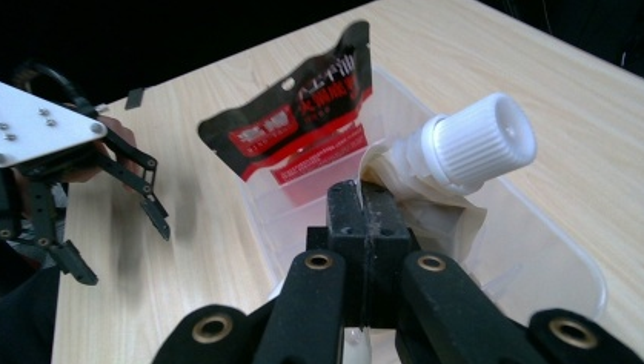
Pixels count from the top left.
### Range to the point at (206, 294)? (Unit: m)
About 0.274m from the camera.

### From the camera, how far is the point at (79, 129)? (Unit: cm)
That's 21.1cm.

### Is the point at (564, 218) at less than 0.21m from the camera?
no

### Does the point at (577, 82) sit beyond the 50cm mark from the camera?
no

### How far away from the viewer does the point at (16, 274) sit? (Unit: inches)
Close to 17.9in.

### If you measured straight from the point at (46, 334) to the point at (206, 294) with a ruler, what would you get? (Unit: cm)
Around 18.7cm.

